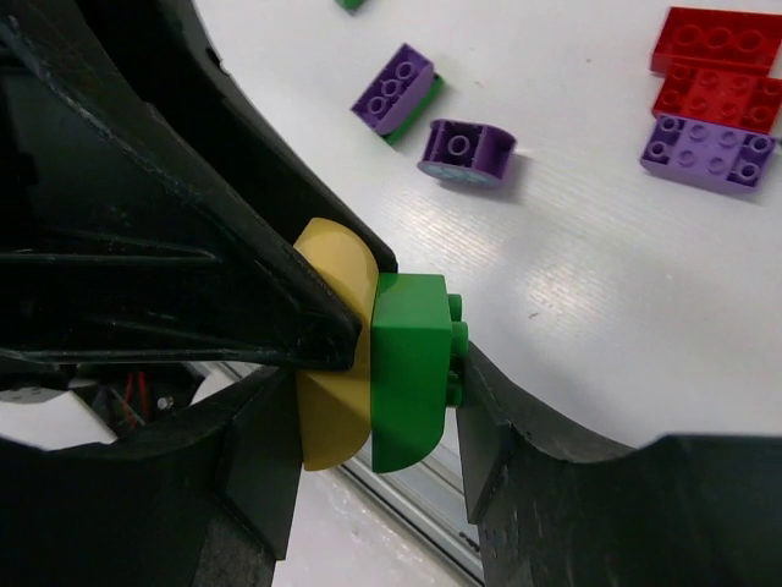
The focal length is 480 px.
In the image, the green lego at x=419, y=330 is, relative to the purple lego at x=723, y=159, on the left.
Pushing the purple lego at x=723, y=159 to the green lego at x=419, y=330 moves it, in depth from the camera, closer
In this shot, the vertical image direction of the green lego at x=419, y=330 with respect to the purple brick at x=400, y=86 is down.
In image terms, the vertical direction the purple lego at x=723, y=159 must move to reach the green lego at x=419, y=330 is down.
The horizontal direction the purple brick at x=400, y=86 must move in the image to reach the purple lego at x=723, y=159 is right.
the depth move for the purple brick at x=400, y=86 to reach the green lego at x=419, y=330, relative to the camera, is closer
